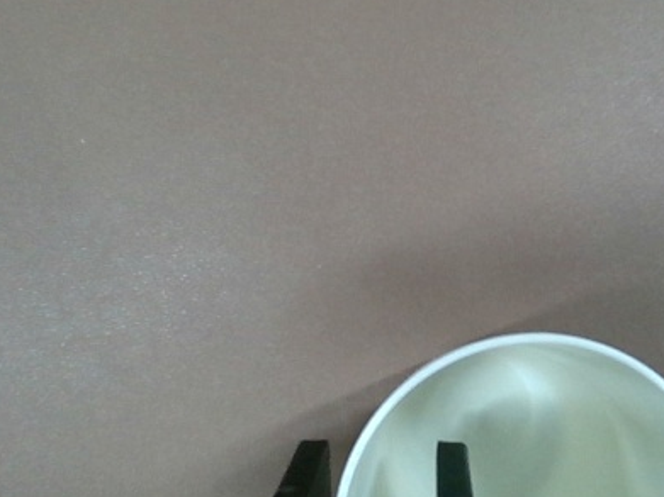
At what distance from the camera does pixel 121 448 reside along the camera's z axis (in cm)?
20.7

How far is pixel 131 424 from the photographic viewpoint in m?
0.207

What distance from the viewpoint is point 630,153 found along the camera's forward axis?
20.5 cm

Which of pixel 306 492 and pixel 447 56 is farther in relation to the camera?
pixel 447 56

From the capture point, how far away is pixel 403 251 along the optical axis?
0.677 feet

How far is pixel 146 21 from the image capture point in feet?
0.708

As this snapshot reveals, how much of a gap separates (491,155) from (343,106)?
50mm

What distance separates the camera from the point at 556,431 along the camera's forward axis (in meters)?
0.186

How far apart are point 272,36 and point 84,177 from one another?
0.239 feet

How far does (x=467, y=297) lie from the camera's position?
8.04 inches

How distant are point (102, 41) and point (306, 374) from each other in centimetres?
12.1

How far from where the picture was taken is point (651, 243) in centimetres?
20.2

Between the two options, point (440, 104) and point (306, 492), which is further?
point (440, 104)

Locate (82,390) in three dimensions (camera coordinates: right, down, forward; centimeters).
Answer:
(-7.4, 4.3, 20.9)

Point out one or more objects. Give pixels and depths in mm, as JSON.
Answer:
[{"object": "cup", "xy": [568, 460], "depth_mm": 182}]

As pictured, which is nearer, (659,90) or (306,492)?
(306,492)

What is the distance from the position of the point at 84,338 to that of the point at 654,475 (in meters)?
0.165

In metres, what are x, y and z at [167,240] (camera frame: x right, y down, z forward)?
(-0.050, -0.003, 0.211)
